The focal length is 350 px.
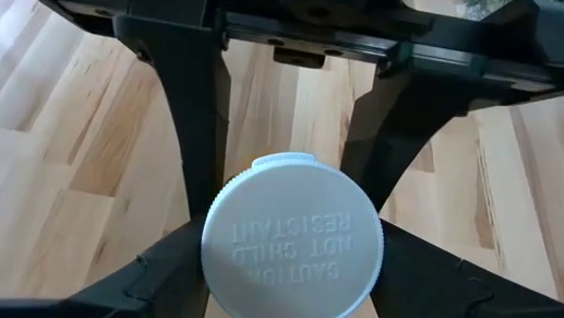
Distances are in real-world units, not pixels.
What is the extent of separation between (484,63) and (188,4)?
92 millimetres

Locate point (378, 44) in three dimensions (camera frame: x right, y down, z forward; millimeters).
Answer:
(29, -35, 112)

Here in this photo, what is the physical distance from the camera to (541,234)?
310mm

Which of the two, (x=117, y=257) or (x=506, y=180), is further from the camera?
(x=506, y=180)

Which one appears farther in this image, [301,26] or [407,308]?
[301,26]

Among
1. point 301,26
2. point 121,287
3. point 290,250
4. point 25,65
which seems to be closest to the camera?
point 121,287

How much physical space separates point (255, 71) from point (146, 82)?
4.19 inches

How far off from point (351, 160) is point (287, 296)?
64 mm

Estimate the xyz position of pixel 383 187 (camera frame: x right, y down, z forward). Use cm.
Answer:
(3.6, 1.0, 12.9)

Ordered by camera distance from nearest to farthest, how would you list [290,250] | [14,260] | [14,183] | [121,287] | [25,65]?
[121,287] < [290,250] < [14,260] < [14,183] < [25,65]

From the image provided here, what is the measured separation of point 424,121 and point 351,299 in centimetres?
6.3

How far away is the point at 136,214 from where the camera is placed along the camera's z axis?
265mm

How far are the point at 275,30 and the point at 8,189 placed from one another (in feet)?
0.874

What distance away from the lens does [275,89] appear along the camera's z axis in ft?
1.142

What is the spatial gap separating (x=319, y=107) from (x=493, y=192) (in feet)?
0.571

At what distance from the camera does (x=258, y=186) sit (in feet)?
0.278

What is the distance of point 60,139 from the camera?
28.8 cm

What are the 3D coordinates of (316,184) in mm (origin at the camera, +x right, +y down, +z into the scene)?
(8, 6, 86)

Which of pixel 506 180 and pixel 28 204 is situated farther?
pixel 506 180

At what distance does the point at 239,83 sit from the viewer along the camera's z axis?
346mm

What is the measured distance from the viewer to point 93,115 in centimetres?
30.4

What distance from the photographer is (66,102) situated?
307 millimetres

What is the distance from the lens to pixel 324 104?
1.141 feet
